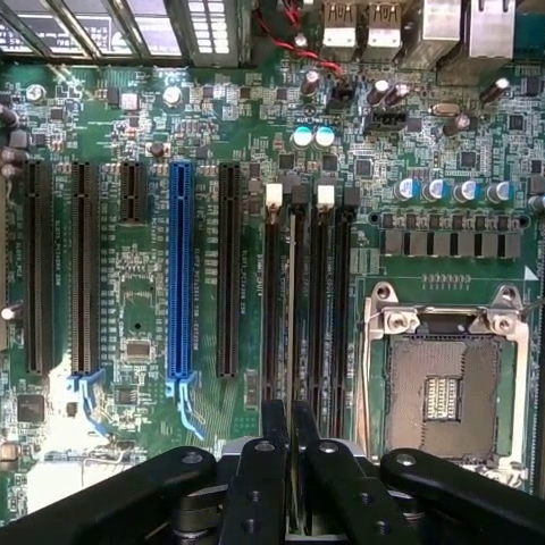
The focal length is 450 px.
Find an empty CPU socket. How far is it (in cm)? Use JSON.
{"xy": [445, 391], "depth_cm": 19.9}
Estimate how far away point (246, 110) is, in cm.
19.3
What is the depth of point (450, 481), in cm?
9.1
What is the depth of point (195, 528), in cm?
9.4
